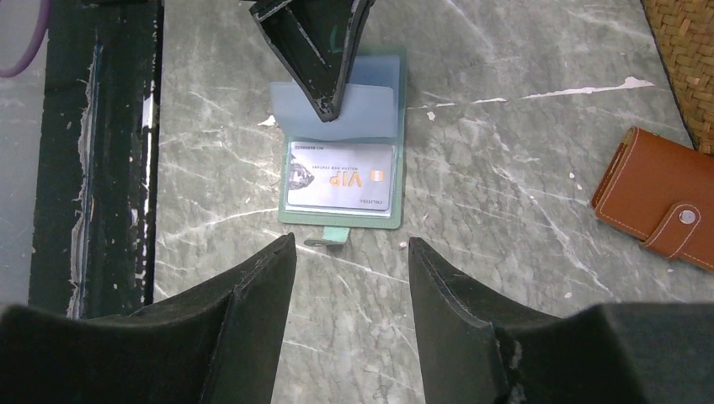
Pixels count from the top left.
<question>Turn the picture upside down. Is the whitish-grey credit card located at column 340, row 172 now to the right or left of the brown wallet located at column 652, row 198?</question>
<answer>right</answer>
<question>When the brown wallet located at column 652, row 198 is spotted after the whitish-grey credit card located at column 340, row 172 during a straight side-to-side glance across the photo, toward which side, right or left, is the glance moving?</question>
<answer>right</answer>
